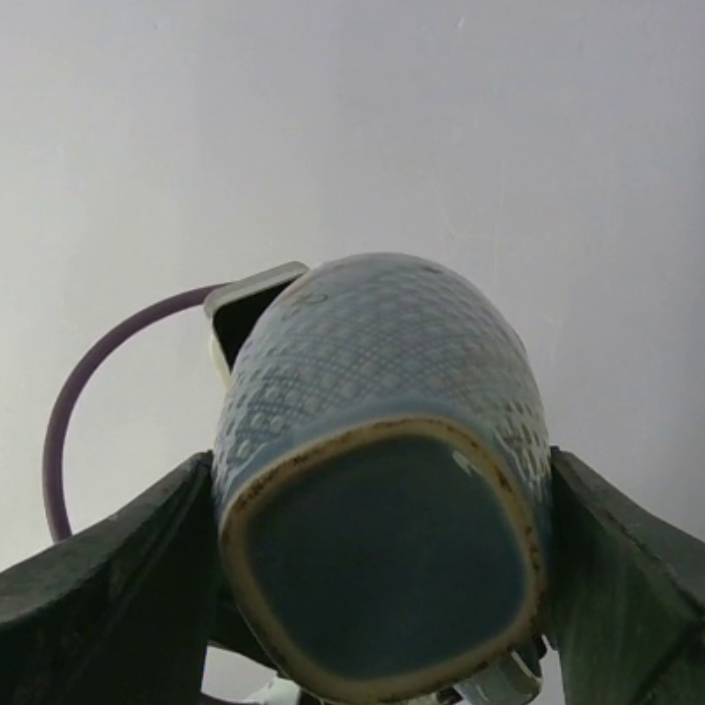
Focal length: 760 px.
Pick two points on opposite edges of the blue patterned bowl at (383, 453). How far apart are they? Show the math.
Actual span: about 7.4 cm
Edge pixels: (373, 254), (391, 701)
Span in the image = sqrt((391 - 373)^2 + (701 - 254)^2) = 447 px
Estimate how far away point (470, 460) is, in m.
0.103
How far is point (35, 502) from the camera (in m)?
0.794
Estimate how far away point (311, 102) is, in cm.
74.8
